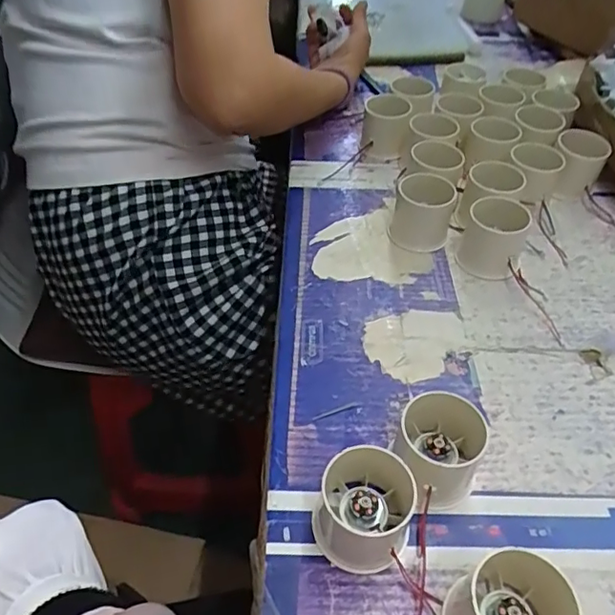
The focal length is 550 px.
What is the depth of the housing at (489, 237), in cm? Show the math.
Edge pixels: (506, 198), (482, 279)
Physical span ~ 7.4 cm
Apparent span = sqrt((506 - 482)**2 + (279 - 198)**2) = 84 px
Distance from the camera = focal length * physical span / apparent span = 550 * 7.4 / 84 = 48.5 cm
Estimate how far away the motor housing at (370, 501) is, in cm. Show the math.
Edge pixels: (364, 444), (364, 574)
Physical span ~ 7.4 cm
Apparent span = 574 - 444 = 130 px
Distance from the camera = focal length * physical span / apparent span = 550 * 7.4 / 130 = 31.3 cm
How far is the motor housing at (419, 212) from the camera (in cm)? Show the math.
Edge pixels: (422, 172), (422, 252)
Physical span ~ 7.4 cm
Apparent span = 252 - 172 = 80 px
Distance from the camera = focal length * physical span / apparent span = 550 * 7.4 / 80 = 50.9 cm
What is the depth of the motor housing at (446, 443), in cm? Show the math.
Edge pixels: (440, 391), (440, 510)
Physical span ~ 7.3 cm
Apparent span = 510 - 391 = 119 px
Distance from the camera = focal length * physical span / apparent span = 550 * 7.3 / 119 = 33.7 cm
